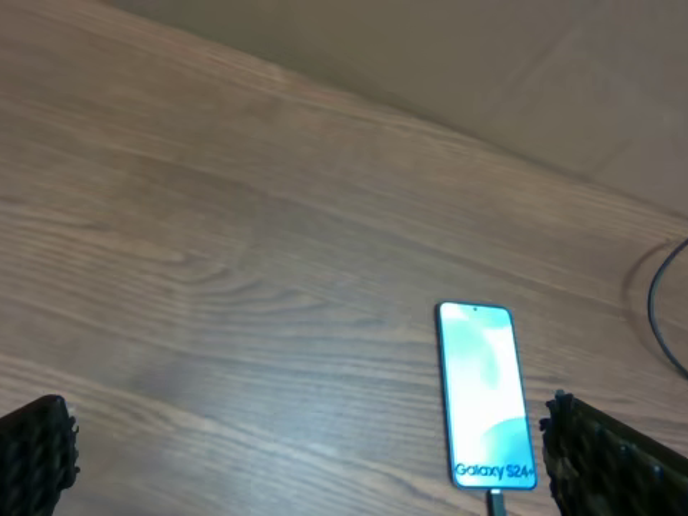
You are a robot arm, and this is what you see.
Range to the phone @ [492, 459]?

38.3 cm.

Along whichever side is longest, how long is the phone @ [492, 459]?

15.7 cm.

